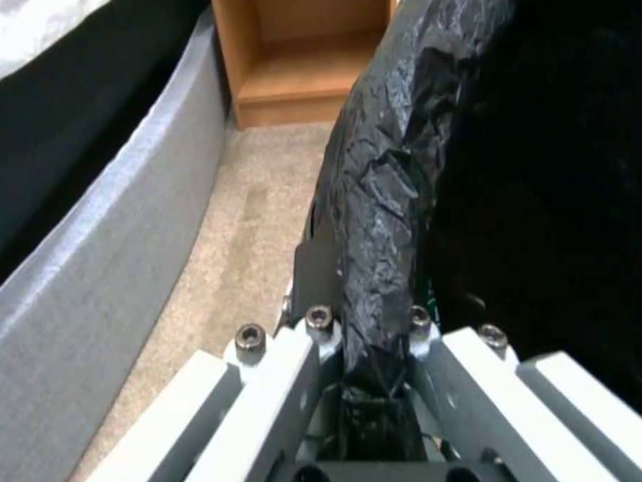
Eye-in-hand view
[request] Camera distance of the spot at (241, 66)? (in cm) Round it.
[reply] 88
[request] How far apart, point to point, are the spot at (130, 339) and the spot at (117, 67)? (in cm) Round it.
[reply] 32
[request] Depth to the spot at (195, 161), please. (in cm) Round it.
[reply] 67
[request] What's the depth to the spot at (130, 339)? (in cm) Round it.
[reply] 50
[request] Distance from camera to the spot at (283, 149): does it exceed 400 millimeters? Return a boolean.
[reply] true
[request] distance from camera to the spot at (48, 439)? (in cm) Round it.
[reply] 39
